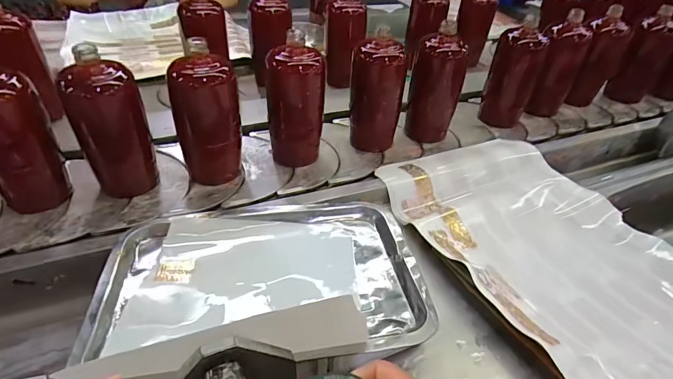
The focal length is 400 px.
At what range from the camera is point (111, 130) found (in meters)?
0.48

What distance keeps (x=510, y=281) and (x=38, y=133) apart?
0.58m

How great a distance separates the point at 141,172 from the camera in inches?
20.78

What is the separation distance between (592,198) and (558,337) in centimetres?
27.7

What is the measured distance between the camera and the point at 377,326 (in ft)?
1.18

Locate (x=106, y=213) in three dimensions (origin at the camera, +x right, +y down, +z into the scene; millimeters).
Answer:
(-291, 30, 501)

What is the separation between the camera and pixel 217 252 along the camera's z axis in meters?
0.43

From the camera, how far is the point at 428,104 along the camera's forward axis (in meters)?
0.67

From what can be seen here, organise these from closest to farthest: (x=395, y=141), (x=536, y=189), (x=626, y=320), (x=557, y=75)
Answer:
1. (x=626, y=320)
2. (x=536, y=189)
3. (x=395, y=141)
4. (x=557, y=75)

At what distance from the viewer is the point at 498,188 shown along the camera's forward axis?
0.61 metres

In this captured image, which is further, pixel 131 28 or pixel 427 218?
pixel 131 28

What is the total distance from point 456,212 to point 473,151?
0.487 feet

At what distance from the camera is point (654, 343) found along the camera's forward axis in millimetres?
409

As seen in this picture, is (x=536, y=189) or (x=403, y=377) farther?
(x=536, y=189)

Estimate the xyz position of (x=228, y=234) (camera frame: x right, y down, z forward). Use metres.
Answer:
(-0.123, 0.051, 0.453)

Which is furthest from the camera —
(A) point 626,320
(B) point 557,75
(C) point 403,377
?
(B) point 557,75

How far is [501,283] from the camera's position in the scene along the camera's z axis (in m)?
0.46

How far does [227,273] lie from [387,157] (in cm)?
33.9

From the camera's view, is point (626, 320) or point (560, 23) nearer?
point (626, 320)

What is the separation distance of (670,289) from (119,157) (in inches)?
27.64

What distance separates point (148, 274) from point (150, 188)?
0.18m

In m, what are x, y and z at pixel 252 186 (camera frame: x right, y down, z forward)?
(-0.120, -0.005, 0.566)

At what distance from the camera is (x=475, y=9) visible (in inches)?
37.51
